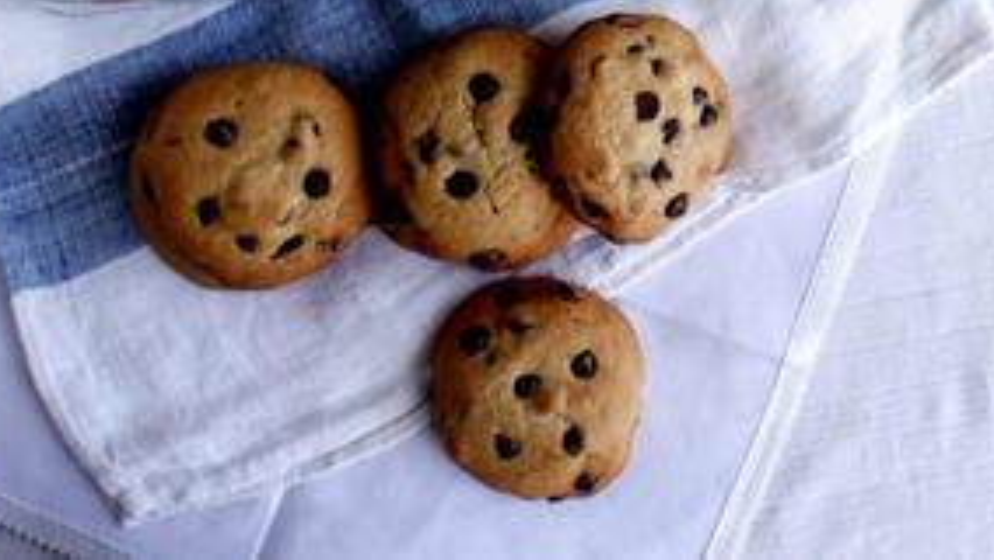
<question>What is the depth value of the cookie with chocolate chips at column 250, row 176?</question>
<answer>Close to 73.1 cm.</answer>
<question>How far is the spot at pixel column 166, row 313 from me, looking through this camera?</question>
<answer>Its depth is about 76.6 cm.</answer>
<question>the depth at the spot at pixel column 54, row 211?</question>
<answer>Depth: 76.8 cm.</answer>
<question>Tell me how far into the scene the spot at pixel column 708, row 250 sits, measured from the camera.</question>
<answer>I'd say 78.4 cm.</answer>
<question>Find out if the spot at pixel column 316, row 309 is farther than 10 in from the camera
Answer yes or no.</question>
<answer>yes</answer>
